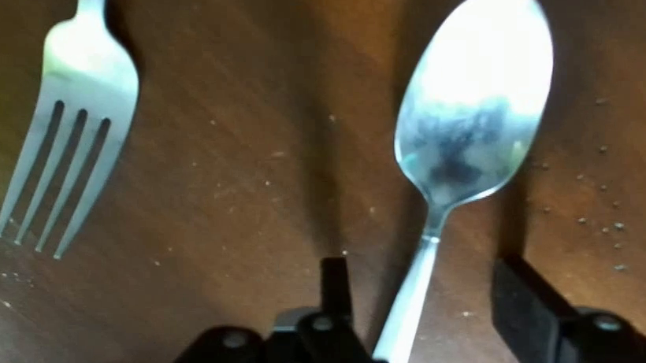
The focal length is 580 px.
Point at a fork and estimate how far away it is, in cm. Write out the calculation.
Pixel: (89, 71)
Opposite edges: (40, 88), (132, 112)
Span in the image = √((132 − 40)² + (112 − 88)²) = 95 px
Real span ≈ 2.7 cm
Depth = focal length × real span / span in the image = 580 × 2.7 / 95 = 16.5 cm
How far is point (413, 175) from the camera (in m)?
0.16
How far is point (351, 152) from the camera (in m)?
0.16
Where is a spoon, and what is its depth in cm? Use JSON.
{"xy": [474, 101], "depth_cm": 14.6}
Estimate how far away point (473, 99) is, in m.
0.15
